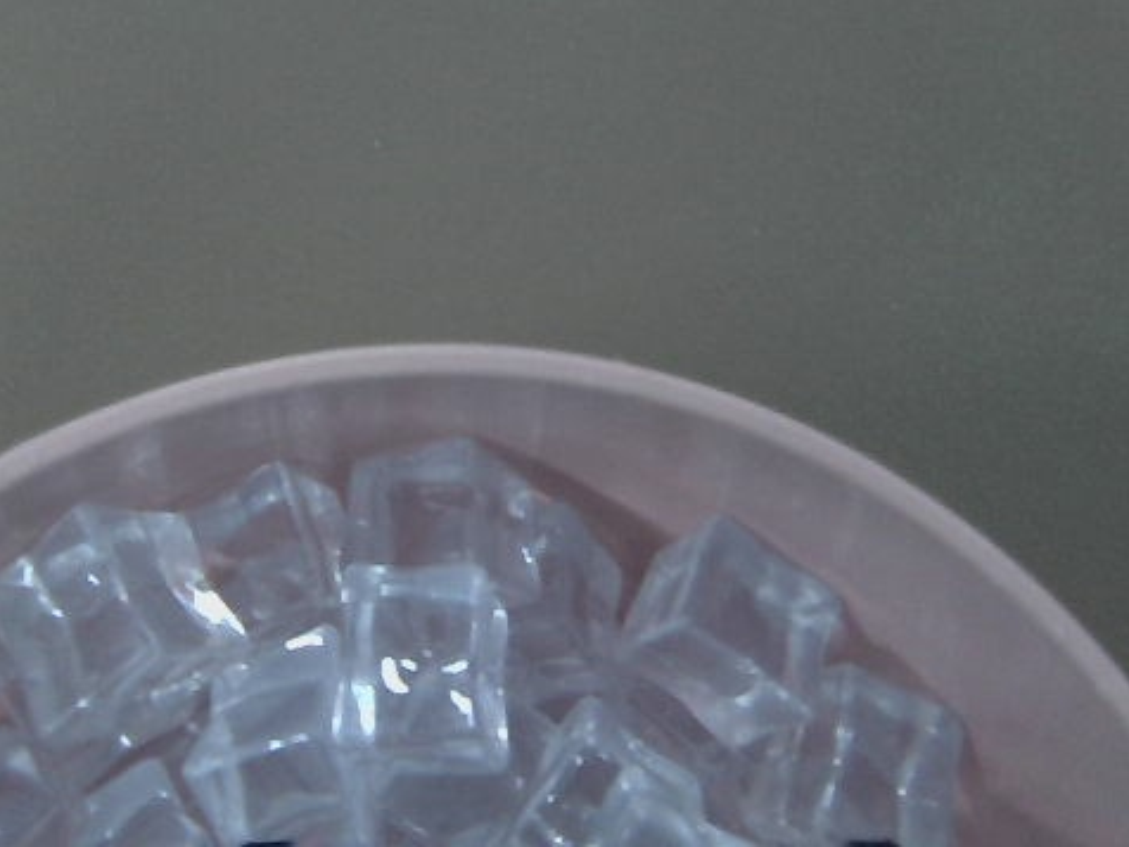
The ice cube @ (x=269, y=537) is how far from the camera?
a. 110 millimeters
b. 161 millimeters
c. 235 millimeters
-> b
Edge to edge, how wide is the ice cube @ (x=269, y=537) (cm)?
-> 2.0 centimeters.
